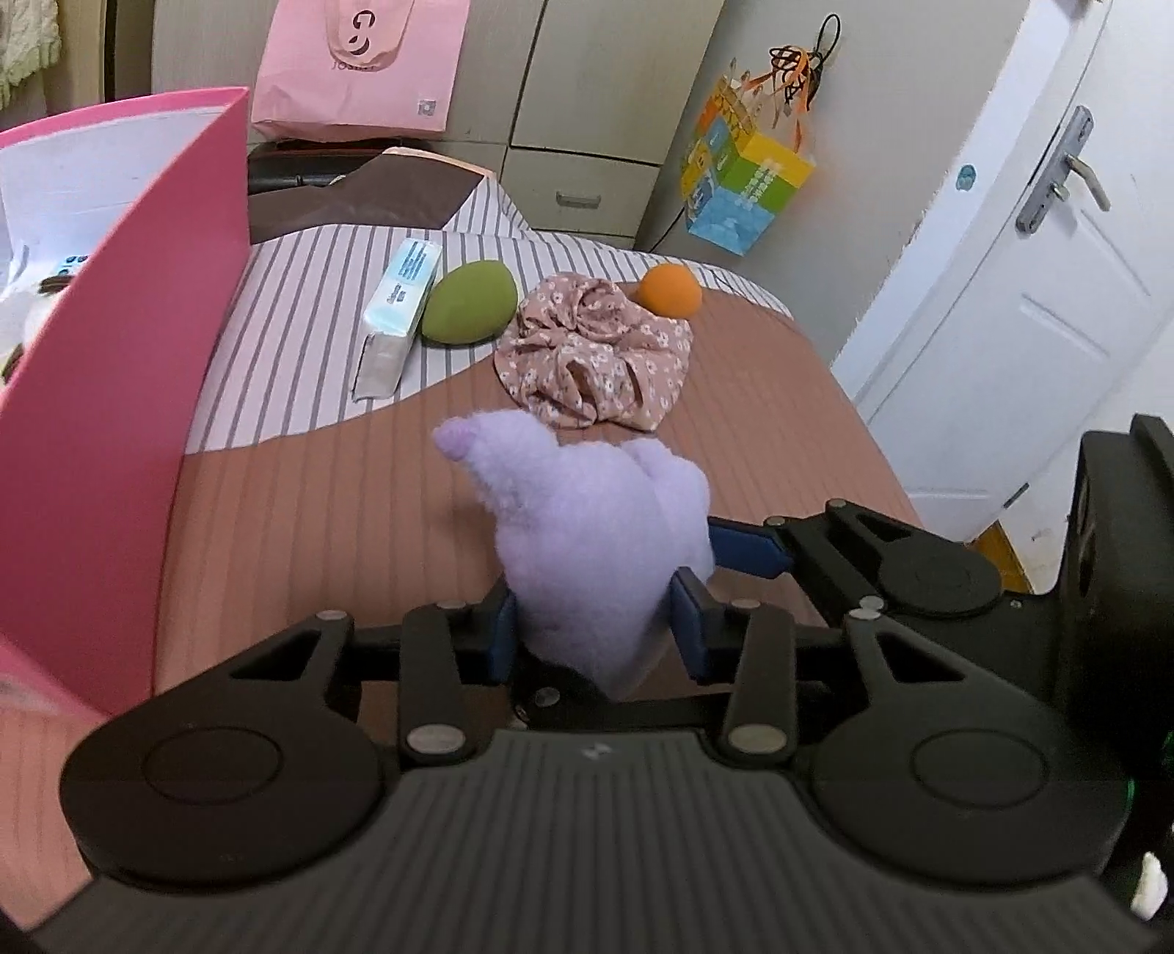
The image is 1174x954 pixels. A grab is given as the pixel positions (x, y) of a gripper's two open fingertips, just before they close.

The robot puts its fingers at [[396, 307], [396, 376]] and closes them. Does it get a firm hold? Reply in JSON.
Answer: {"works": false, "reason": "too_narrow"}

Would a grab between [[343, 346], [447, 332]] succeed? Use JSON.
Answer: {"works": true}

